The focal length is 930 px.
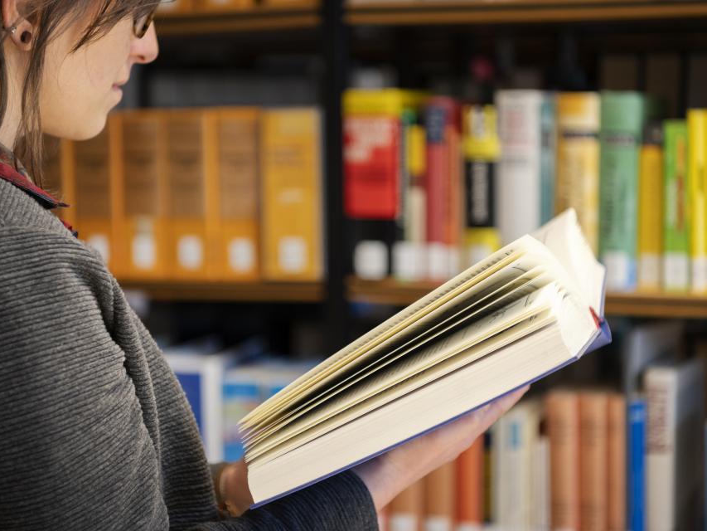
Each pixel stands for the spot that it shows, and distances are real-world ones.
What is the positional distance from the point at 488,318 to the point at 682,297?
972 mm

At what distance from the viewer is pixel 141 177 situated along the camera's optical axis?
1833mm

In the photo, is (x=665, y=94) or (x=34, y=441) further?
(x=665, y=94)

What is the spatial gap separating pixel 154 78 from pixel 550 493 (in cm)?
125

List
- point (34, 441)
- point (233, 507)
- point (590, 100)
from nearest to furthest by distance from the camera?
1. point (34, 441)
2. point (233, 507)
3. point (590, 100)

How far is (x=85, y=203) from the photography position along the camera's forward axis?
6.11 ft

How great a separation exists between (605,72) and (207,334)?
1024mm

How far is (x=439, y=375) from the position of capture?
0.67 meters

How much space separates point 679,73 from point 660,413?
2.03ft

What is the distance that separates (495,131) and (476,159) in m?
0.06

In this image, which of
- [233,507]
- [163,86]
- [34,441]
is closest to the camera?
[34,441]

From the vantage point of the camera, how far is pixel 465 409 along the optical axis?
66cm

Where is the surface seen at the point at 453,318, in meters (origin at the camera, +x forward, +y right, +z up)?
(0.70, 0.08, -0.04)

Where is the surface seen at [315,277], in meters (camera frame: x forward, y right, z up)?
(1.74, -0.07, -0.02)

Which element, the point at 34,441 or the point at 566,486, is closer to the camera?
the point at 34,441

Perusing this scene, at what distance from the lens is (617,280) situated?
160cm

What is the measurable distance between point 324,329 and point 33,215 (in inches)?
50.6

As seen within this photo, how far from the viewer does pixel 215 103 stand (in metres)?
2.08

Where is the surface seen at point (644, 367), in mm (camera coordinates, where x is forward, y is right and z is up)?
(1653, 516, -182)

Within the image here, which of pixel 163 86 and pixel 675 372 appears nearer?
pixel 675 372

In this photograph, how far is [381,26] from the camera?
1.77m

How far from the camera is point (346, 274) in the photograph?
1714 millimetres

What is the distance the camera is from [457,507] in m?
1.70
